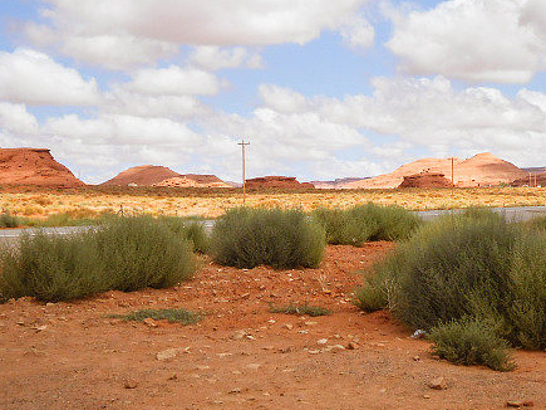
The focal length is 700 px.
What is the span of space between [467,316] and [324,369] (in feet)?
7.42

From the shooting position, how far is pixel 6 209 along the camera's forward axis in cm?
4369

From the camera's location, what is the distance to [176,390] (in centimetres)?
662

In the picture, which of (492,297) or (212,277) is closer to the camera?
(492,297)

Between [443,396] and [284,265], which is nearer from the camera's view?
[443,396]

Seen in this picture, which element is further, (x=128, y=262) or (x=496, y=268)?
(x=128, y=262)

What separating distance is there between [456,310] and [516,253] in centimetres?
109

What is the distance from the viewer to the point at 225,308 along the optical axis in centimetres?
1146

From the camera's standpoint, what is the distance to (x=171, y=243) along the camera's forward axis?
1366 centimetres

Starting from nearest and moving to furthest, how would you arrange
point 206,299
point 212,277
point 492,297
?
point 492,297
point 206,299
point 212,277

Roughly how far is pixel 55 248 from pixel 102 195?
213ft

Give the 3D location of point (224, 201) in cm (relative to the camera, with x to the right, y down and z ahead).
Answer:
(-403, -27, 5990)

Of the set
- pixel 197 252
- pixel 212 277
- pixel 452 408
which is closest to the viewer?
pixel 452 408

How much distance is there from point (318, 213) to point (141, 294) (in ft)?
32.1

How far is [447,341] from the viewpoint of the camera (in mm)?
7835

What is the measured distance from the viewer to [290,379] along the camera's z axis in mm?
6933

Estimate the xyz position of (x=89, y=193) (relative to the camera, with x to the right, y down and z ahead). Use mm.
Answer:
(-20543, -1385, 81976)

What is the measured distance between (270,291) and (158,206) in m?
37.6

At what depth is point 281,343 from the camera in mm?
8742

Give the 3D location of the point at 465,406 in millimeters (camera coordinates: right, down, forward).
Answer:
(1624, 1705, 5813)

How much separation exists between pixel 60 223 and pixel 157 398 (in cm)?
2265

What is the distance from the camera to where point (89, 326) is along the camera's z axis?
10029mm

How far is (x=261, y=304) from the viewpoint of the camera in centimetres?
1172
